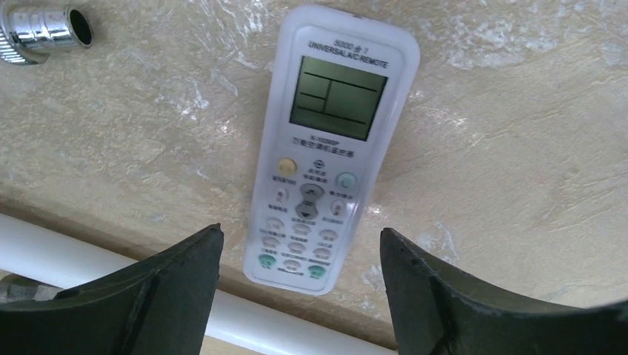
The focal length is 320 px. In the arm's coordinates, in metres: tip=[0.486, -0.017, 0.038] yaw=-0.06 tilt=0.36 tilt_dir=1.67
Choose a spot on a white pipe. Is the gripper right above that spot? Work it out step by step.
White pipe: pixel (47, 257)
Spot straight below the gripper: (301, 232)
Error right in the image ≈ -0.132 m
Error up in the image ≈ -0.022 m
Image right, in the arm's axes = (cos(yaw), sin(yaw)) = (cos(-0.06), sin(-0.06)) = (0.998, -0.060)
Image up, in the arm's axes = (-sin(yaw), cos(yaw)) = (0.060, 0.998)
Move = error right × image right + error up × image up = -0.132 × (0.998, -0.060) + (-0.022) × (0.060, 0.998) = (-0.133, -0.014) m
Goal = tip + move = (0.486, -0.017) + (-0.133, -0.014) = (0.353, -0.031) m
Distance to move = √((-0.133)² + (-0.014)²) = 0.134 m
Lined up (within 0.02 m)? 0.134 ≥ 0.02, so no
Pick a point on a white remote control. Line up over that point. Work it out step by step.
White remote control: pixel (347, 55)
Spot straight below the gripper: (301, 232)
Error right in the image ≈ 0.017 m
Error up in the image ≈ 0.078 m
Image right, in the arm's axes = (cos(yaw), sin(yaw)) = (cos(-0.06), sin(-0.06)) = (0.998, -0.060)
Image up, in the arm's axes = (-sin(yaw), cos(yaw)) = (0.060, 0.998)
Move = error right × image right + error up × image up = 0.017 × (0.998, -0.060) + 0.078 × (0.060, 0.998) = (0.022, 0.077) m
Goal = tip + move = (0.486, -0.017) + (0.022, 0.077) = (0.508, 0.060) m
Distance to move = √(0.022² + 0.077²) = 0.080 m
Lined up before the move (within 0.02 m)? 0.080 ≥ 0.02, so no
